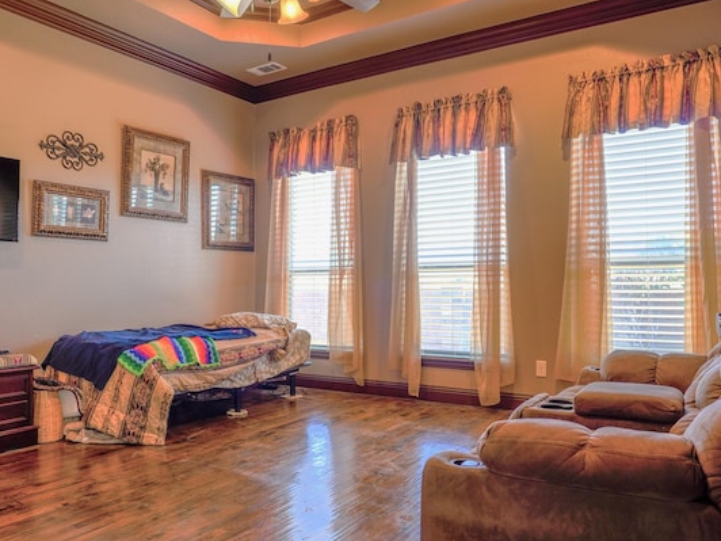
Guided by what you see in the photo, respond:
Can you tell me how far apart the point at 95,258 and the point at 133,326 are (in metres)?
0.68

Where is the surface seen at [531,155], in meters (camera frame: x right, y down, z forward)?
(1.37, -0.92, 4.37)

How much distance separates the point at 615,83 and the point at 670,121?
489 mm

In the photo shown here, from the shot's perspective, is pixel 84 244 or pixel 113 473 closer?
pixel 113 473

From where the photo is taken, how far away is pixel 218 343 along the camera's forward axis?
13.2 feet

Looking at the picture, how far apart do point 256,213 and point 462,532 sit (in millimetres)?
4757

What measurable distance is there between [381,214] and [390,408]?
1.77 meters

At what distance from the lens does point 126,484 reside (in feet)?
8.84

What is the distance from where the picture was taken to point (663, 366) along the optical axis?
110 inches

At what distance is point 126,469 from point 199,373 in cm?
97

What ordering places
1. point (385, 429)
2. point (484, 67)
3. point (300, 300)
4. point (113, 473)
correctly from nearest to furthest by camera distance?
point (113, 473) → point (385, 429) → point (484, 67) → point (300, 300)

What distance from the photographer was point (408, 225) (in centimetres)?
484

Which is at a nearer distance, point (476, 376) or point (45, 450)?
point (45, 450)

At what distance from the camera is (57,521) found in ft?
7.38

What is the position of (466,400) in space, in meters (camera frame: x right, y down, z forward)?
(0.90, 1.10, 4.58)

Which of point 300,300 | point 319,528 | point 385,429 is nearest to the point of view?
point 319,528

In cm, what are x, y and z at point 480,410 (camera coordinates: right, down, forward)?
(97, 113, 439)

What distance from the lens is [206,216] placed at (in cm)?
533

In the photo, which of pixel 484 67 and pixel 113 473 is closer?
pixel 113 473

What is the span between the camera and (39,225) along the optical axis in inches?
156

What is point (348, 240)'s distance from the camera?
5133 mm

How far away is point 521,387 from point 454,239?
4.38 feet

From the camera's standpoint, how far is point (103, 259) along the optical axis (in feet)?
14.5
